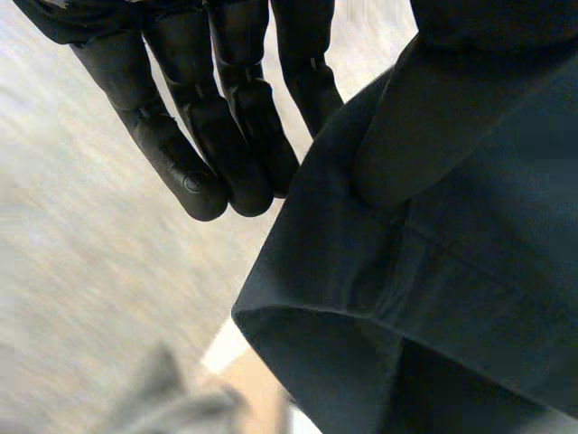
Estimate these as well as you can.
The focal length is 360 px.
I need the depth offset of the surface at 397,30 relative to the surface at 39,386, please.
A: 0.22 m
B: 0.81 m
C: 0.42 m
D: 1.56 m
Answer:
A
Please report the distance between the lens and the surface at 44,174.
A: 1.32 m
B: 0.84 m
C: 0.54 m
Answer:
C
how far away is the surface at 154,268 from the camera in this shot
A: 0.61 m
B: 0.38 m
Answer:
A
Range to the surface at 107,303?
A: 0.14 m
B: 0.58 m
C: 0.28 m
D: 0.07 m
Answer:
B
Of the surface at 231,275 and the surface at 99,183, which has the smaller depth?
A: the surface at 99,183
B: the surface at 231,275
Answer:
A
